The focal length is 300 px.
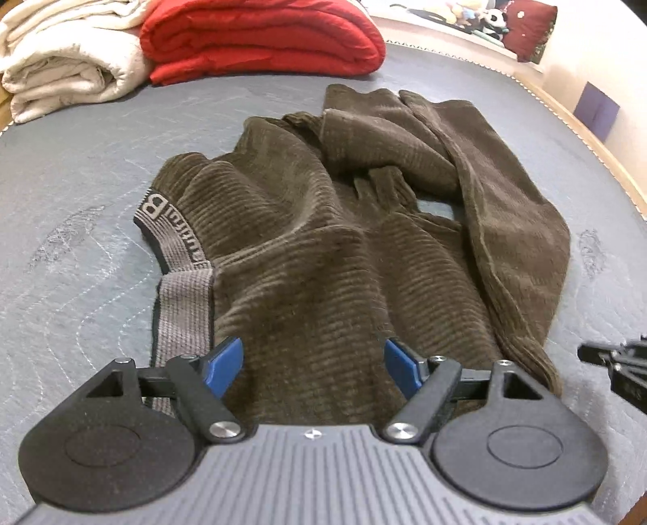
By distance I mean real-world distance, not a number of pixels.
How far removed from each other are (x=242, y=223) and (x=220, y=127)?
0.269 m

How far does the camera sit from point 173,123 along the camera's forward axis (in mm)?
451

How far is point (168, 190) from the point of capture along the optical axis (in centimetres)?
27.7

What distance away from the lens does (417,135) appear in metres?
0.396

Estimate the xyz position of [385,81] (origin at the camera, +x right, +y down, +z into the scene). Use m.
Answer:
(0.187, -0.462, 0.631)

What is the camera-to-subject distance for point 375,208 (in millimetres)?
306

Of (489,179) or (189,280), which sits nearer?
(189,280)

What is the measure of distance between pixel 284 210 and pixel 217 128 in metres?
0.262

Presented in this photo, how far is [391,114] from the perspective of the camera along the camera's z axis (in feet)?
1.436

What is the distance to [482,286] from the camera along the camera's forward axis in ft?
0.852

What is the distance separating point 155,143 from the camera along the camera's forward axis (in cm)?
41.1

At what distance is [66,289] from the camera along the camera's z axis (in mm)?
244

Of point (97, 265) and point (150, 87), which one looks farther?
point (150, 87)

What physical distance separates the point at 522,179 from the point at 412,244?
13.39 inches

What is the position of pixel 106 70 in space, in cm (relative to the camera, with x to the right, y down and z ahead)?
(-49.3, -46.9, 47.2)

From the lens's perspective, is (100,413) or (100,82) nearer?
(100,413)

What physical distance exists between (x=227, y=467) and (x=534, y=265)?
370mm

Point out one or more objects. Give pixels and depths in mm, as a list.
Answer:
- brown corduroy pants (324, 263): 227 mm
